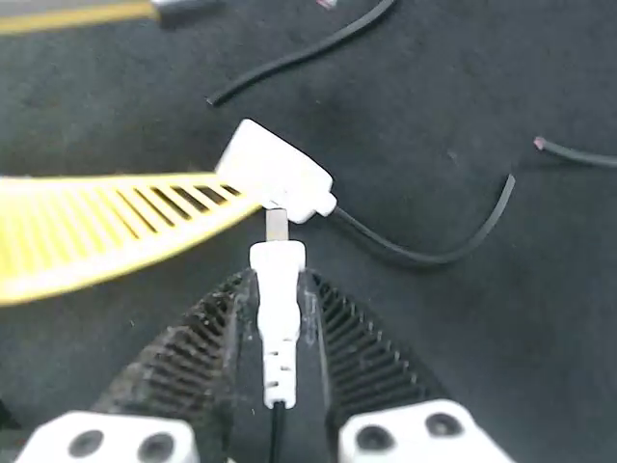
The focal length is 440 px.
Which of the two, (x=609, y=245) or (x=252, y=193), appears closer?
(x=252, y=193)

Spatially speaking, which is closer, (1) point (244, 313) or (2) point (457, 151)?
(1) point (244, 313)

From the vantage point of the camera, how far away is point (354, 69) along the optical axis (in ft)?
0.721

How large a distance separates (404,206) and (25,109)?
0.635 ft

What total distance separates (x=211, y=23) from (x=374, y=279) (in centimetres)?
15.4

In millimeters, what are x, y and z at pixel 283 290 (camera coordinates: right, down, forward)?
(-5, 16, 110)

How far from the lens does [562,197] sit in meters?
0.242

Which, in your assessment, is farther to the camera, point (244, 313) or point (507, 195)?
point (507, 195)

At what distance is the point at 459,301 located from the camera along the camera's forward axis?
24.8 centimetres

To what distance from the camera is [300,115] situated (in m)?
0.221

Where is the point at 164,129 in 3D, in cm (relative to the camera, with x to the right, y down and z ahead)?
(-6.9, -4.7, 21.7)

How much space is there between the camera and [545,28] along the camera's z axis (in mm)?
225

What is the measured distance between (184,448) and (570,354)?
0.264m

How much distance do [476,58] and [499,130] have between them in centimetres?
3.9

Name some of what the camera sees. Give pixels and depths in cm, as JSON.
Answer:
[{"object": "white two-prong plug", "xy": [277, 327], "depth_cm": 10.8}, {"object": "white outlet socket", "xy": [280, 178], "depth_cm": 20.6}]

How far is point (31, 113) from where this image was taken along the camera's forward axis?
0.687 ft

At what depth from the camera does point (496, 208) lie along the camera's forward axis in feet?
0.786

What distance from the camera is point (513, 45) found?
8.86 inches
